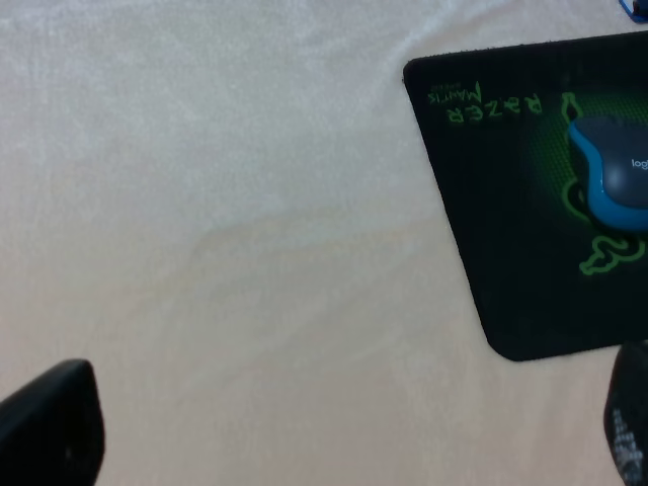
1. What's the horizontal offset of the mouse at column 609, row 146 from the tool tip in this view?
The left/right displacement of the mouse at column 609, row 146 relative to the tool tip is 17.7 centimeters to the right.
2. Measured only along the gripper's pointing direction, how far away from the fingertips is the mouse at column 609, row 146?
To be level with the mouse at column 609, row 146, the gripper must still advance 28.7 centimeters.
